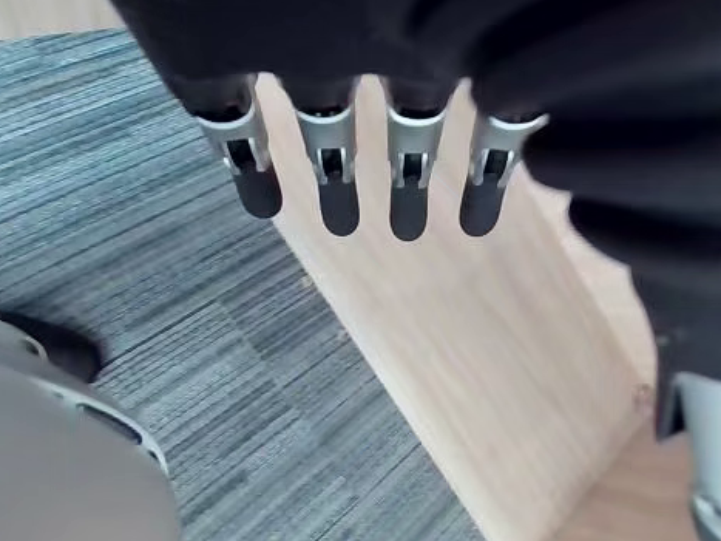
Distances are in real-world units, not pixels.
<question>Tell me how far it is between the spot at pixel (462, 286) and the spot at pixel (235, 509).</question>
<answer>388 millimeters</answer>
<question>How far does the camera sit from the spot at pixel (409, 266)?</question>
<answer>604 millimeters</answer>
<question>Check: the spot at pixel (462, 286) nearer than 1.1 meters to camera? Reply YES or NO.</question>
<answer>YES</answer>
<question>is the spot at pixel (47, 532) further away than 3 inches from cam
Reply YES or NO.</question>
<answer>YES</answer>
